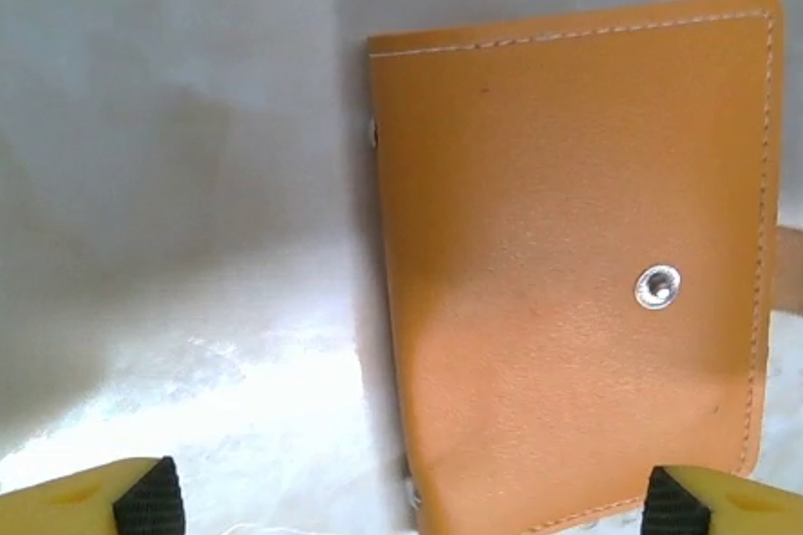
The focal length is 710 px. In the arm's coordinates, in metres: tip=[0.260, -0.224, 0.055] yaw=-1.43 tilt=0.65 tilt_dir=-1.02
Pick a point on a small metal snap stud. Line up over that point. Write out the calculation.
Small metal snap stud: at (655, 288)
Going straight down, the gripper lands at: (279, 387)
Offset right in the picture ~ 0.064 m
Offset up in the picture ~ 0.016 m
Picture right, in the arm's axes = (cos(yaw), sin(yaw)) = (cos(-1.43), sin(-1.43)) = (0.140, -0.990)
Picture up, in the arm's axes = (-sin(yaw), cos(yaw)) = (0.990, 0.140)
Move = offset right * picture right + offset up * picture up = 0.064 * (0.140, -0.990) + 0.016 * (0.990, 0.140) = (0.025, -0.061) m
Target = tip + move = (0.260, -0.224) + (0.025, -0.061) = (0.285, -0.285) m
Length of the move = sqrt(0.025**2 + (-0.061)**2) = 0.066 m
Lined up already (within 0.02 m)? 0.066 >= 0.02, so no
